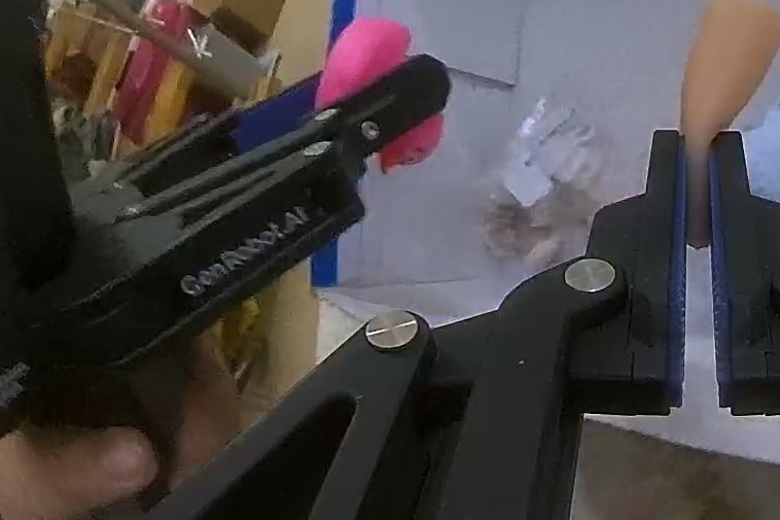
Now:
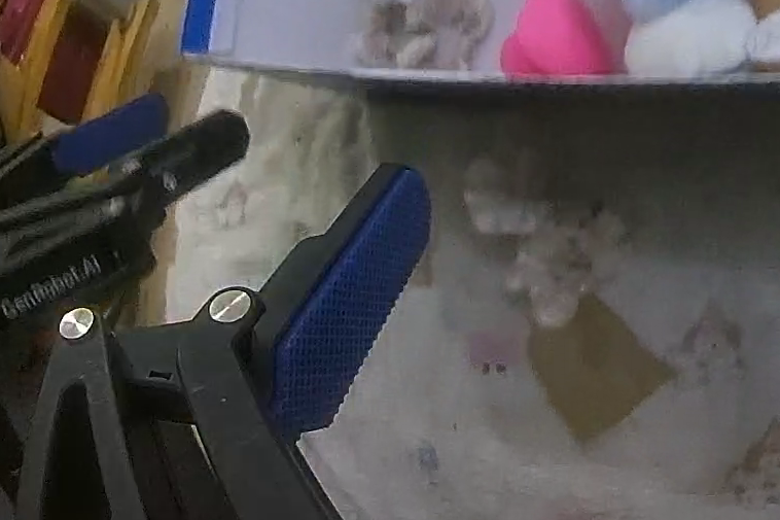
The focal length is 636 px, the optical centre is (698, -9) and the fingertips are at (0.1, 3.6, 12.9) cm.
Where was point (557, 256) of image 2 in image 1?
[688, 477]
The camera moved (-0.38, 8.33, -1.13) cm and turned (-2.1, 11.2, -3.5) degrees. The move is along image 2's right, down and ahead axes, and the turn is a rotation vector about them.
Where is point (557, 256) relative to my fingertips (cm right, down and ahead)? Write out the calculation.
Match in image 1: (688, 477)
Lens distortion: too large to triangulate
Estimated depth ≈ 20.1 cm
Right of the camera ≈ -4.8 cm
Down from the camera ≈ 9.1 cm
Offset = (right, down, depth) - fingertips = (-4.8, 9.1, 20.1) - (0.1, 3.6, 12.9) = (-4.9, 5.5, 7.2) cm
Between the fingers? no
